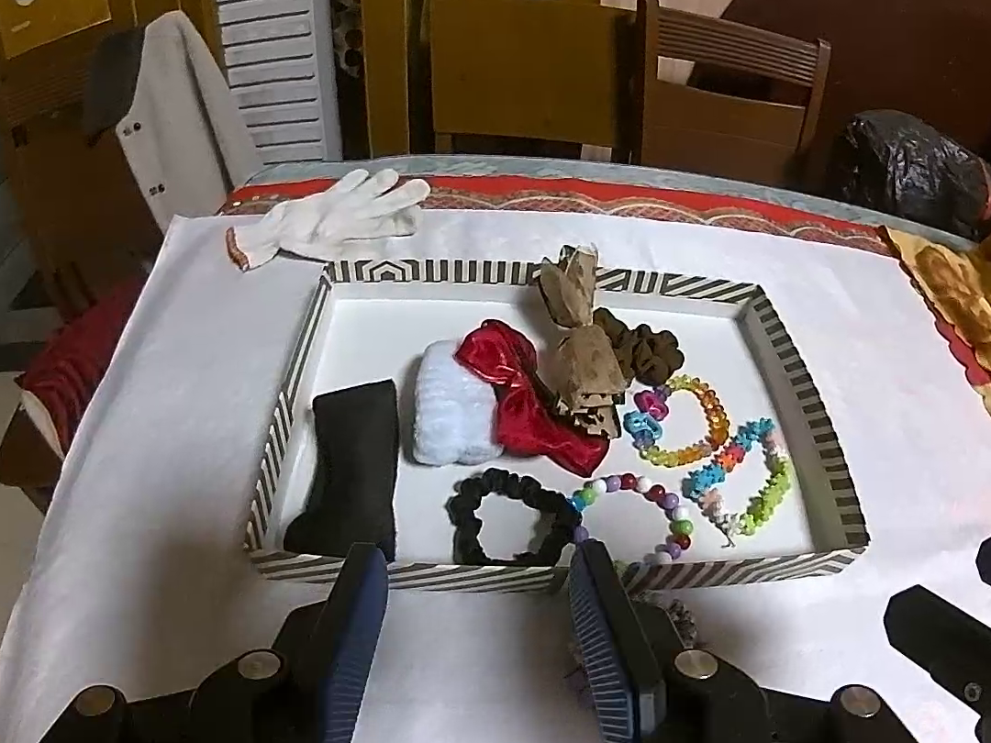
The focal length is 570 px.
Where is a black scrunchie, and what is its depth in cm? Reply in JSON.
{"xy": [503, 482], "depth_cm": 30.1}
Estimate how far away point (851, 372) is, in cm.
39.2
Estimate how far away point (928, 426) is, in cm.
35.9
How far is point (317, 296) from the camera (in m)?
0.362
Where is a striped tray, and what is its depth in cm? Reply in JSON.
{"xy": [375, 316], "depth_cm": 39.7}
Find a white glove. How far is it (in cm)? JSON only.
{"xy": [354, 209], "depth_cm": 48.3}
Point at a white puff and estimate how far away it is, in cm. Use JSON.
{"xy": [451, 399], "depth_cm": 30.5}
